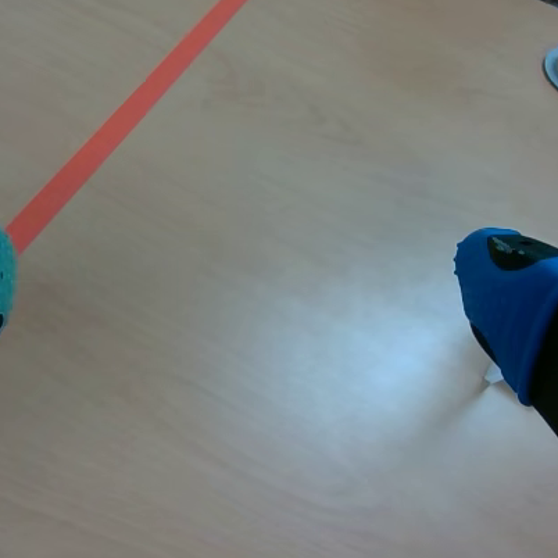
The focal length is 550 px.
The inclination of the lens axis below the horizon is 63 degrees.
